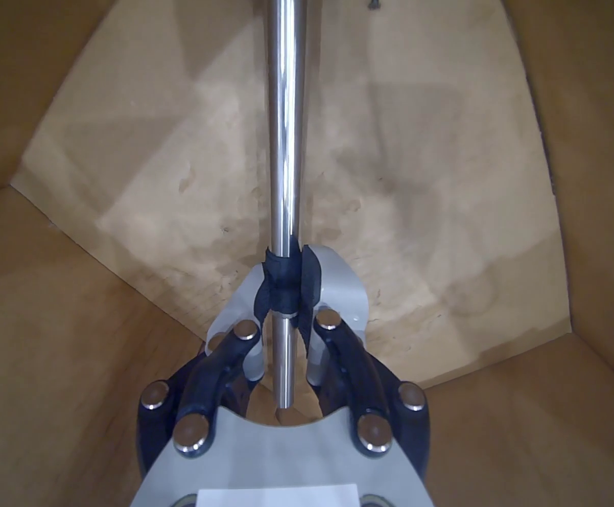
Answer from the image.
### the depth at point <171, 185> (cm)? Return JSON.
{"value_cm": 11.7}

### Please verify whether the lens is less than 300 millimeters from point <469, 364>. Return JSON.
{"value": true}

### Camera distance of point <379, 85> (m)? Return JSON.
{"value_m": 0.095}

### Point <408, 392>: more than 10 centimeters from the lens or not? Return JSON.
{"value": false}

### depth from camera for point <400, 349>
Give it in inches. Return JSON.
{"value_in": 6.8}

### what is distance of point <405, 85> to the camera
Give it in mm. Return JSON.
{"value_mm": 94}

